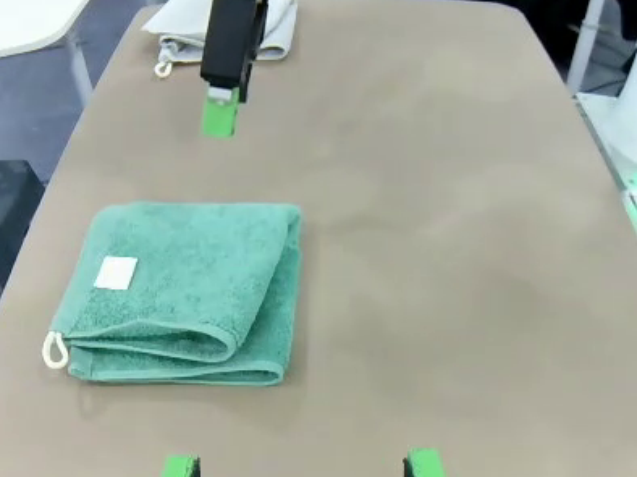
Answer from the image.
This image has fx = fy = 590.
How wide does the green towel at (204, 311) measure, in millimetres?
192
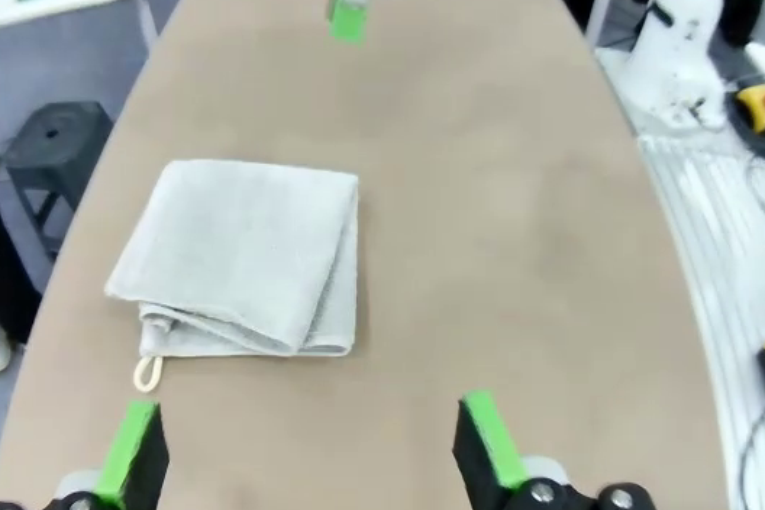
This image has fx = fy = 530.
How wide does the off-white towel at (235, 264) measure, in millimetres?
195
